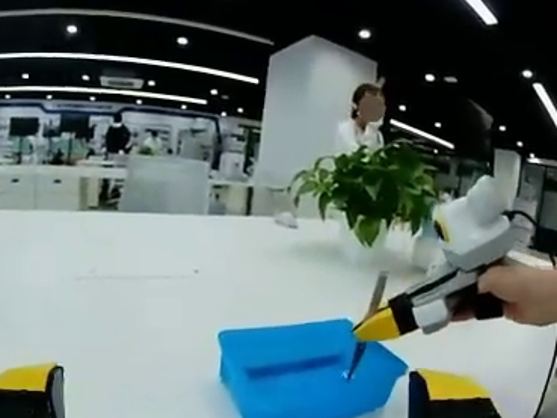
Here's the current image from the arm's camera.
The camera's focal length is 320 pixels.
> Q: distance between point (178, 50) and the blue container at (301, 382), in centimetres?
Around 493.1 cm, point to point.
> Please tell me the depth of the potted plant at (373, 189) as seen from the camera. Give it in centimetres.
Approximately 72.1 cm.
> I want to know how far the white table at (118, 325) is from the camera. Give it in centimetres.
35.9 cm or so.
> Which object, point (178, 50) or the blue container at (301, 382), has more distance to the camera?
Point (178, 50), it's more distant.
